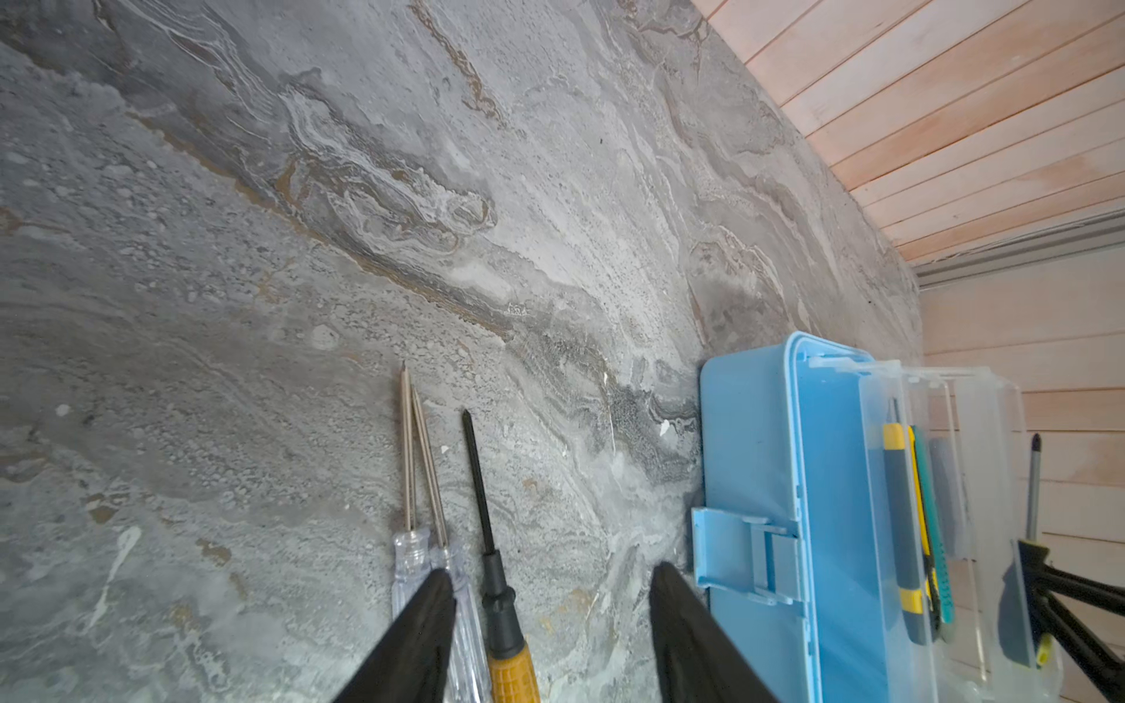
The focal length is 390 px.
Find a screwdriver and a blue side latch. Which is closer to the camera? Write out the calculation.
Screwdriver: pixel (510, 655), depth ~ 18.3 cm
Blue side latch: pixel (747, 552), depth ~ 24.8 cm
Compare the depths: 18.3 < 24.8
Closer to the camera: screwdriver
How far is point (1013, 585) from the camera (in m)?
0.296
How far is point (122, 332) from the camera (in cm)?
13.5
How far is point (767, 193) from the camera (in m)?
0.409
